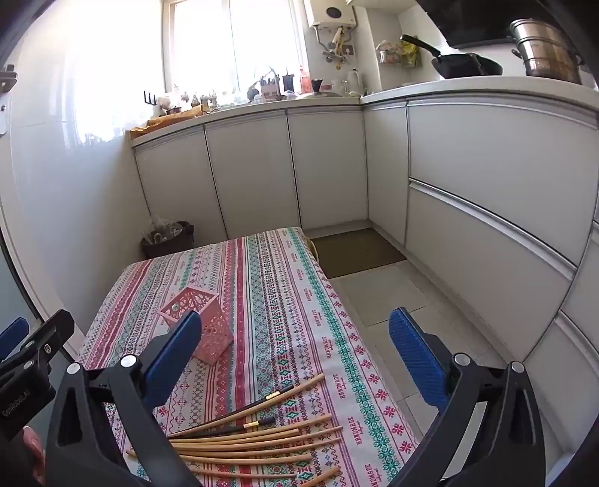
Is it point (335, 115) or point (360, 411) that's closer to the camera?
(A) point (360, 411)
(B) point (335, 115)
A
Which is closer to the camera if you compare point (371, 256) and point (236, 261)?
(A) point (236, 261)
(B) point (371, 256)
A
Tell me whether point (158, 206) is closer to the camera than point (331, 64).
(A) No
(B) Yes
B
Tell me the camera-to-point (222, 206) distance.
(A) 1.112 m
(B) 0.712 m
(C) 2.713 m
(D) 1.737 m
A
